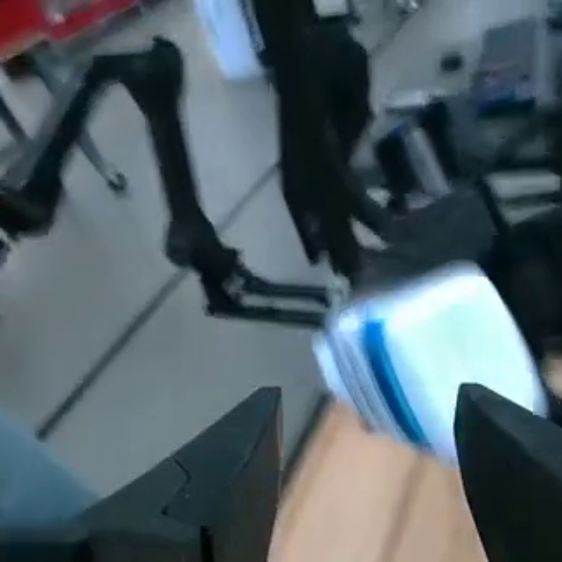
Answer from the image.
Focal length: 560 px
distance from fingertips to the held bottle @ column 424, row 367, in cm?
4.5 cm.
